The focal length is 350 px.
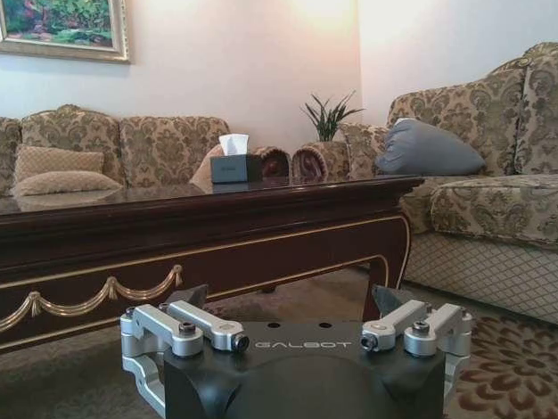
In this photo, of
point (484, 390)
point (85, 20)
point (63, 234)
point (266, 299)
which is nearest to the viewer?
point (63, 234)

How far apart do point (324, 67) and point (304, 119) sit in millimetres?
545

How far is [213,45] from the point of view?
2724mm

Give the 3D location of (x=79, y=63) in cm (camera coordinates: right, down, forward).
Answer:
(-132.6, -97.1, 228.9)

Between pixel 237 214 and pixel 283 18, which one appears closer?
pixel 237 214

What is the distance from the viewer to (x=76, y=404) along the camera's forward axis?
2.740 ft

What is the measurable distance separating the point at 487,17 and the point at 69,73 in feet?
9.344

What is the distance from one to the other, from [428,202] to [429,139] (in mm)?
392

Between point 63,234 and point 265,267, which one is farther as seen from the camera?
point 265,267

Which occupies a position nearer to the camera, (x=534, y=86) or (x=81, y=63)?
(x=534, y=86)

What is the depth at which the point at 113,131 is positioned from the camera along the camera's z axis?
218.1 centimetres

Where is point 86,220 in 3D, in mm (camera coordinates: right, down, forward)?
(-285, 17, 508)

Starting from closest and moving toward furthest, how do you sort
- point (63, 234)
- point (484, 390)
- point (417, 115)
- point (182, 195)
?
point (63, 234)
point (182, 195)
point (484, 390)
point (417, 115)

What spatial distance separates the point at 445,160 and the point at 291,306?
926 millimetres

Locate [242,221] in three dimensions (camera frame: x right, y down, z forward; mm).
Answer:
(-70, 23, 658)

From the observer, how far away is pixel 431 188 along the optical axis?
1.275 meters

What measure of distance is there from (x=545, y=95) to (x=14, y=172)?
2.590 m

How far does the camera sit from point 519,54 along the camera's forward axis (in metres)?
2.221

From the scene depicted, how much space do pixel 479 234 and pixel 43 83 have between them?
256.3 centimetres

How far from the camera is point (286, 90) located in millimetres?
3078

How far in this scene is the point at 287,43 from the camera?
10.020 feet

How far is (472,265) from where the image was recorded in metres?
1.188

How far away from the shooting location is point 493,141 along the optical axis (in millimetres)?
1627
